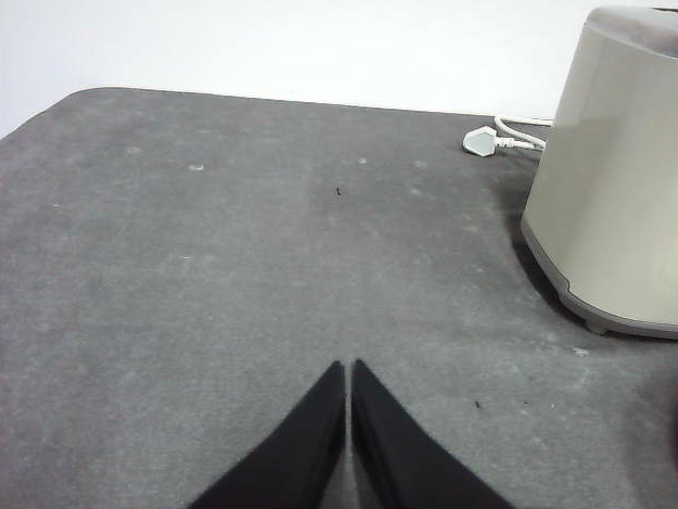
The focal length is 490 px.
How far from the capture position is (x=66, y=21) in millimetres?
646

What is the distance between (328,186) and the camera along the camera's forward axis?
48.8 cm

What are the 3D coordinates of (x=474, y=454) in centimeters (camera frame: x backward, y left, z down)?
(-24.4, -6.7, 9.9)

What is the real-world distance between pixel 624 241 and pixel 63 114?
1.982 feet

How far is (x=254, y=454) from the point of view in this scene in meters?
0.081

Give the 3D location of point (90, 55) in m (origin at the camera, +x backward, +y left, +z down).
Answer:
(-0.671, 0.332, -0.266)

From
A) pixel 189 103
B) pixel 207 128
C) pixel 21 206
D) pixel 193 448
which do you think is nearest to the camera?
pixel 193 448

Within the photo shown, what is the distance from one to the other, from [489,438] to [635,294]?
13.1 cm

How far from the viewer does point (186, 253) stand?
0.371 m

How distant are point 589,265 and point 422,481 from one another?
0.916 ft

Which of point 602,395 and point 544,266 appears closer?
point 602,395

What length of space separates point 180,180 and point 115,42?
1.047ft

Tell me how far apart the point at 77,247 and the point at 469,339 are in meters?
0.286

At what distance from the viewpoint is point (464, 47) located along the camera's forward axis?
2.244 ft

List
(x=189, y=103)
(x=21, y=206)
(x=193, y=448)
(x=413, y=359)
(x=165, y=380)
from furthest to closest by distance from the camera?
(x=189, y=103), (x=21, y=206), (x=413, y=359), (x=165, y=380), (x=193, y=448)

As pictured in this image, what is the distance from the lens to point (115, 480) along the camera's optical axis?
8.66 inches

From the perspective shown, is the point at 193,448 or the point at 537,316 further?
the point at 537,316

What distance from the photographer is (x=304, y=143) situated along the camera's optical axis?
1.892 ft

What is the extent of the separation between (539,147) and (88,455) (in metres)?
0.532

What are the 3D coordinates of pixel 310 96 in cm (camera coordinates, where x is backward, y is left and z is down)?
(-71.2, 4.0, -22.8)

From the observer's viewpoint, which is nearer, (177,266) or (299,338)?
(299,338)

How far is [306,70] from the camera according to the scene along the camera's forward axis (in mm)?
692

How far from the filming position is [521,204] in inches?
19.13
